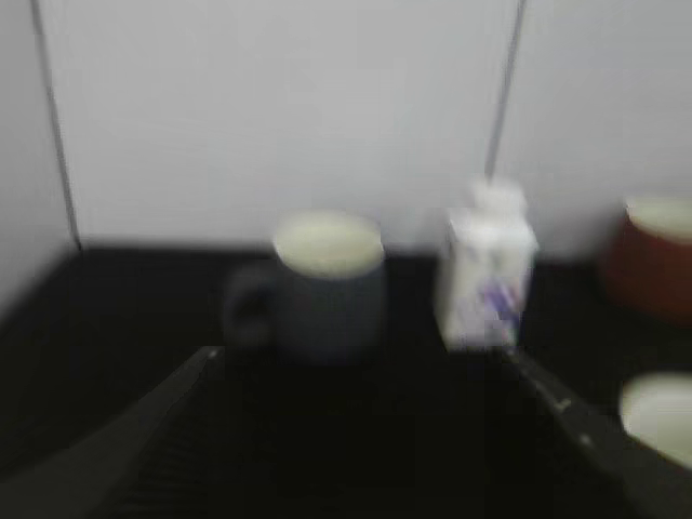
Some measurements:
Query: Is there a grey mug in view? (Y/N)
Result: Y.
